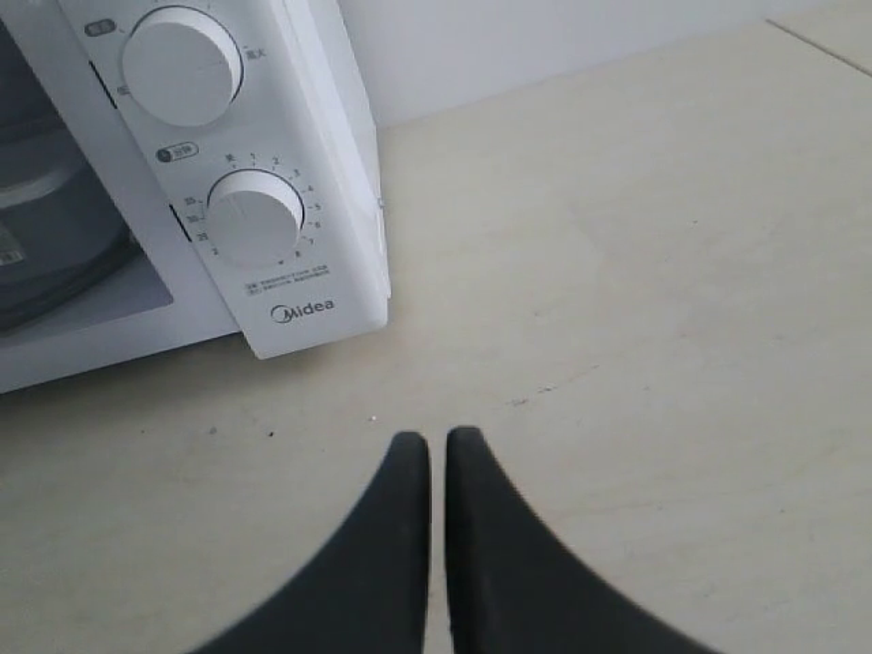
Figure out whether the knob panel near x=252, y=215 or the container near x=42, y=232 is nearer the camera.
knob panel
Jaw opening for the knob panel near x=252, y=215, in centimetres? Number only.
4.4
